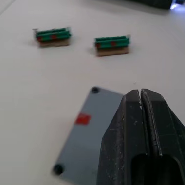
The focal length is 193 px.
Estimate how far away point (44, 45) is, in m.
0.270
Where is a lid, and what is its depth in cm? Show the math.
Location: (86, 132)
Opposite edges: (73, 183), (101, 88)
Span in pixels = sqrt((101 - 73)**2 + (183 - 88)**2) = 99 px
True span ~ 7.6 cm
Depth = focal length * true span / span in pixels = 193 * 7.6 / 99 = 14.8 cm
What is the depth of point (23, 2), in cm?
33.4
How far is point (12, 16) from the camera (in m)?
0.310
